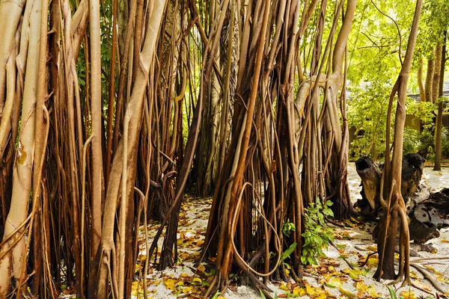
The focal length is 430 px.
Determine the physical width of the tree stump at 411,194. Report lengths in centimeters. Round it. Write numbers in words. one hundred thirteen centimetres
Estimate the physical length of the small green plant at 316,232 from the picture. Report lengths in centimeters. Round it. Write numbers in words. fifty-one centimetres
hey which is further back, the small green plant at 316,232 or the tree stump at 411,194 the tree stump
Say how far the small green plant at 316,232 is from the tree stump at 411,194. Report lengths in centimeters. Round it. Write numbers in words. one hundred sixty-one centimetres
